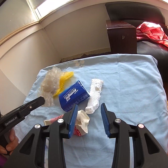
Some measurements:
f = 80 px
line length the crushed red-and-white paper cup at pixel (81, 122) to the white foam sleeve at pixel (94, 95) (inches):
3
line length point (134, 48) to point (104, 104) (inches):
19
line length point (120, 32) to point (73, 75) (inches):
15
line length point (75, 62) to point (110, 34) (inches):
11
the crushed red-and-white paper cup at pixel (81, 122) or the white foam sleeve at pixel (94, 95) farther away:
white foam sleeve
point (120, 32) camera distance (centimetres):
36
